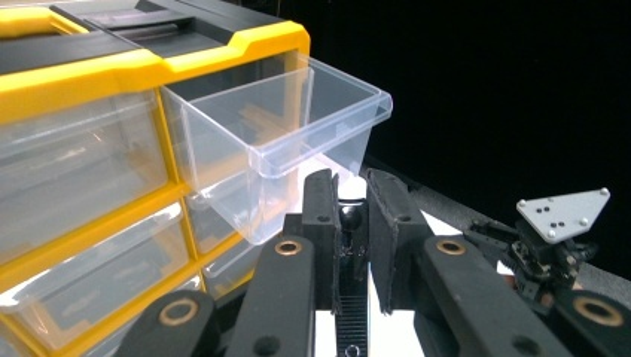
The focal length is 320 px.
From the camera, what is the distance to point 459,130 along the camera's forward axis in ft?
4.181

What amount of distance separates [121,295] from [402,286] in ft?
0.858

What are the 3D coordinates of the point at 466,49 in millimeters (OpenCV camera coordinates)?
(521, -446, 1110)

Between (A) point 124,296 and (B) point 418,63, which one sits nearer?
(A) point 124,296

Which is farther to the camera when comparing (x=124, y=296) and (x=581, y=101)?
(x=581, y=101)

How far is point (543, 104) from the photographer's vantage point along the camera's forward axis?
1.044 metres

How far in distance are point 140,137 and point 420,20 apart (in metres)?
1.202

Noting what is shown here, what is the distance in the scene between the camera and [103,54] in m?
0.177

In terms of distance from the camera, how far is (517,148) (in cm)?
116.9

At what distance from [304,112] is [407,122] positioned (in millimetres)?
1215

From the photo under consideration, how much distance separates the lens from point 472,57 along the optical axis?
1.107 metres

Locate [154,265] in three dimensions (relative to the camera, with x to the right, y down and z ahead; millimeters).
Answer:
(-136, 73, 271)

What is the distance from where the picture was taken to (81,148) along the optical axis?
183 mm

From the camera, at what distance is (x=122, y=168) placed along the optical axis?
0.686ft

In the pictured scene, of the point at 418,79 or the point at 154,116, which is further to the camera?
the point at 418,79

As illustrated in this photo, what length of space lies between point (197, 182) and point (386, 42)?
49.17 inches

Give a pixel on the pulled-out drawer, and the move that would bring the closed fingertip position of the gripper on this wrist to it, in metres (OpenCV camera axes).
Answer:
[298,118], offset (-0.025, -0.060, 0.166)

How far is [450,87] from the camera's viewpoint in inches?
47.61
